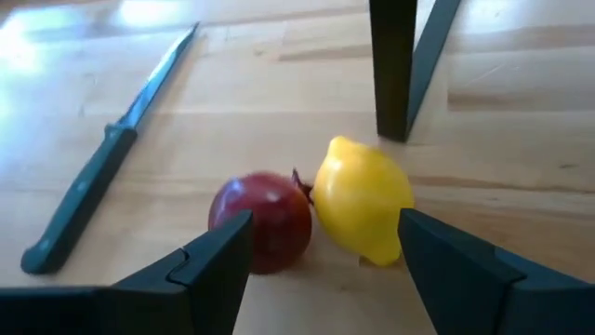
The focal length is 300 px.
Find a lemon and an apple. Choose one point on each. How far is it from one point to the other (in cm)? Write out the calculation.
Lemon: pixel (362, 201), depth ≈ 12.4 cm
Apple: pixel (262, 221), depth ≈ 12.5 cm
Gap in the image plane ≈ 4.2 cm
Depth gap = 12.5 - 12.4 = 0.1 cm
Distance = √(gap in the image plane² + depth gap²) = √(4.2² + 0.1²) = 4.2 cm
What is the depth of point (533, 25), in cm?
18.8
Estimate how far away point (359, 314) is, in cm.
13.9
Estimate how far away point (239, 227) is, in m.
0.09
